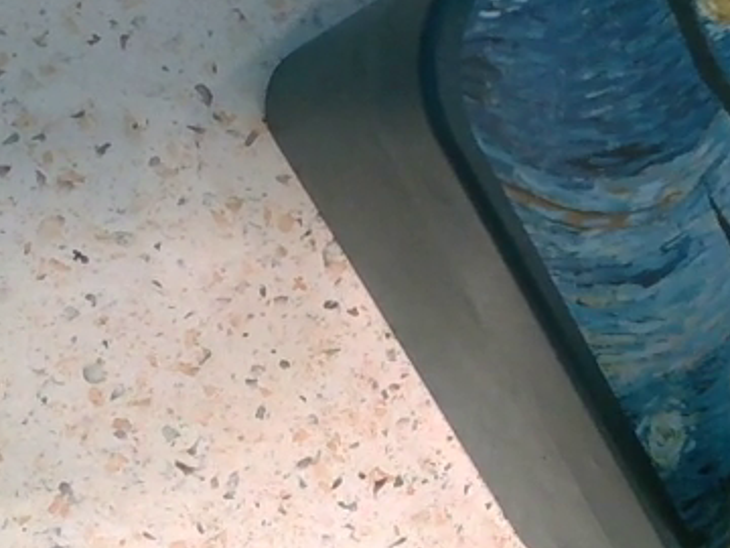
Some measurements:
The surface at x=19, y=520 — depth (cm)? About 14 cm.
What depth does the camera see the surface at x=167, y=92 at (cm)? About 14 cm.
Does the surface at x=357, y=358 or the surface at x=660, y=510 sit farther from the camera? The surface at x=357, y=358 is further away.
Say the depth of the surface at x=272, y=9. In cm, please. Looks like 14 cm.
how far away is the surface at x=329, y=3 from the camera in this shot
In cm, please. 15 cm.
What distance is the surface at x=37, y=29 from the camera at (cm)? Its depth is about 13 cm.
